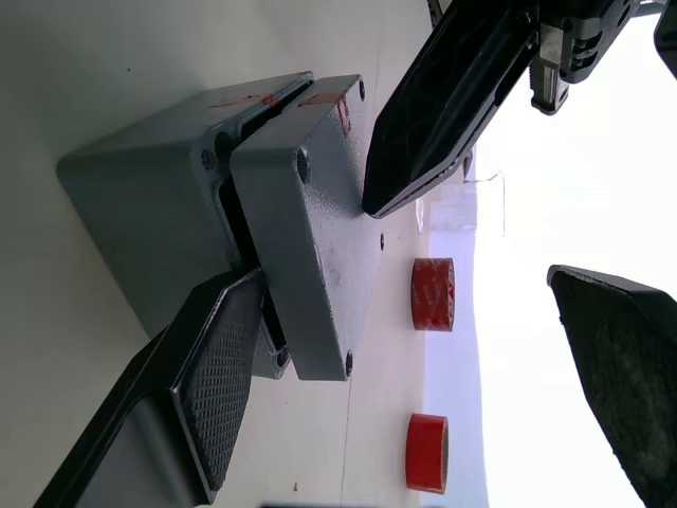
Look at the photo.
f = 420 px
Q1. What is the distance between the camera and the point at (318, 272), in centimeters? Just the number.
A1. 9.4

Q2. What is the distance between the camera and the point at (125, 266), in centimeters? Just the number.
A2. 10.2

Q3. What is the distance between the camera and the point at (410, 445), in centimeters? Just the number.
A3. 45.5

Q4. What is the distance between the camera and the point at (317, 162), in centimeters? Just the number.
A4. 9.3

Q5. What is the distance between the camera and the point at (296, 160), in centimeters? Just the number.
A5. 8.1

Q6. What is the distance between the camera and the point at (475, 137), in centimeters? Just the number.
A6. 12.6

